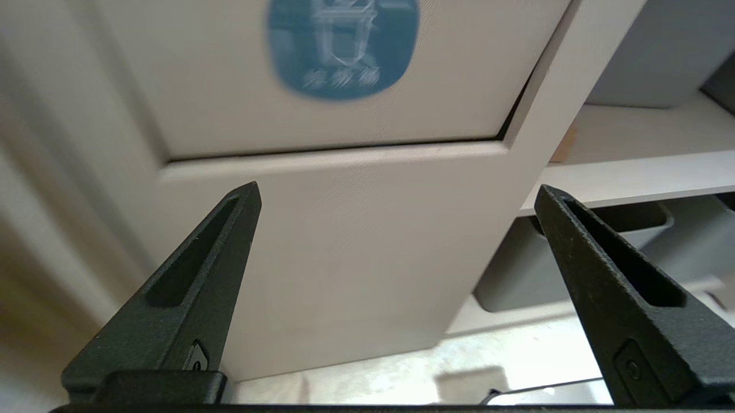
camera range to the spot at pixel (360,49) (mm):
251
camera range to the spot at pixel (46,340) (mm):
330
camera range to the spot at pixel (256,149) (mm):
311
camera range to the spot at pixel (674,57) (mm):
548
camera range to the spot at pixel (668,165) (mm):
542
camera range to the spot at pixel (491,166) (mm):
360
